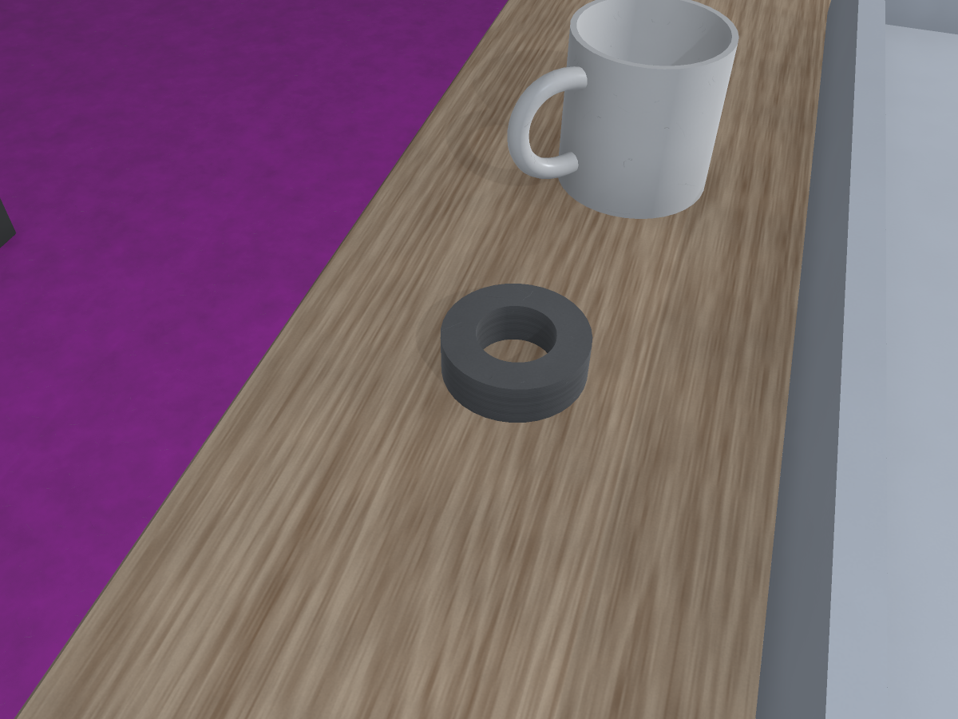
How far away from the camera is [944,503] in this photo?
309 millimetres

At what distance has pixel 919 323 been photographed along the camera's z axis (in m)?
0.374

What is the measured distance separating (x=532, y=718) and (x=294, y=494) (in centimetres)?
11.4

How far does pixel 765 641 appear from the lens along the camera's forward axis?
27.2 centimetres

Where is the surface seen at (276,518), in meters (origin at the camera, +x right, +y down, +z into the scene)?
(-0.071, 0.056, 0.305)

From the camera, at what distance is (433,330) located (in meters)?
0.372

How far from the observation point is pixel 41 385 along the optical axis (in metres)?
1.441

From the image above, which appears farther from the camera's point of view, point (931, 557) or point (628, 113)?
point (628, 113)

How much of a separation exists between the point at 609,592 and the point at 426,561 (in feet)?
0.201

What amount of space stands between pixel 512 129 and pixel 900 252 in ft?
0.620

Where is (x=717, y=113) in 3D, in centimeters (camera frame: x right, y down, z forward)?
(11.0, -11.4, 40.5)

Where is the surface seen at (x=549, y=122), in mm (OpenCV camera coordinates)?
(40, -132, 490)

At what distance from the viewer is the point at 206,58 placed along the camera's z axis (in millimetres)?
2228

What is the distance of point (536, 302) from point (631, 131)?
0.100 meters

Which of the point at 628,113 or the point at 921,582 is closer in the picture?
the point at 921,582

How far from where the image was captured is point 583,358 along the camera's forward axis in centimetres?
33.5

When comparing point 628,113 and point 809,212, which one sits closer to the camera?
point 628,113

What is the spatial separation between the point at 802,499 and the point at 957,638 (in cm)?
6.8

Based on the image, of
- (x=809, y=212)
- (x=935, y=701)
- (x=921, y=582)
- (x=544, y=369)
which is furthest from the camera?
(x=809, y=212)

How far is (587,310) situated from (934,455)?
0.479 ft

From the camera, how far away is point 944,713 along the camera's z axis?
25.7 cm

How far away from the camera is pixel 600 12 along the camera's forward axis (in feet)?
1.386

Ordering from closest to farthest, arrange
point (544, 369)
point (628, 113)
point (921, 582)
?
point (921, 582), point (544, 369), point (628, 113)
